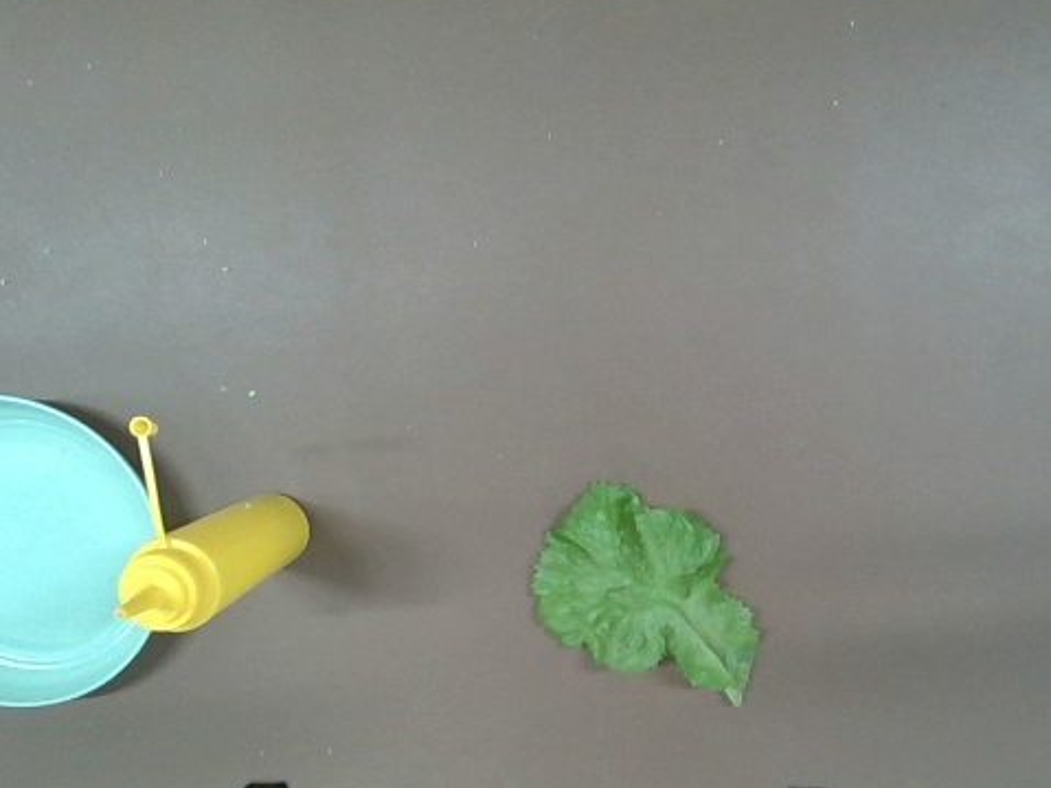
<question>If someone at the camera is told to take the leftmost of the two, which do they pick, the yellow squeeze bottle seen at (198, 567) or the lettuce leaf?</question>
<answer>the yellow squeeze bottle</answer>
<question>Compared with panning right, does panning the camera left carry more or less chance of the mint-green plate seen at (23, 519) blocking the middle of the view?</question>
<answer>more</answer>
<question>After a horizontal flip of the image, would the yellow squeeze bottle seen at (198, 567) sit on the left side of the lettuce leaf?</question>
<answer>no</answer>
